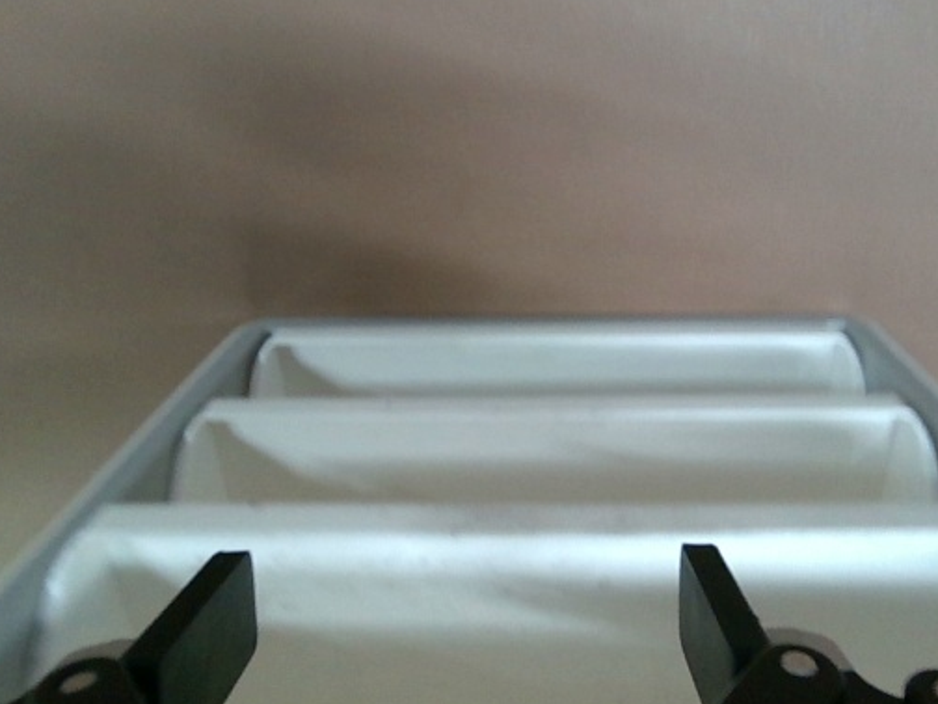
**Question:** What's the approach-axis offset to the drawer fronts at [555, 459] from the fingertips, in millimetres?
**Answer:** around 87 mm

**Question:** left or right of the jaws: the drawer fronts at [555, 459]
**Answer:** right

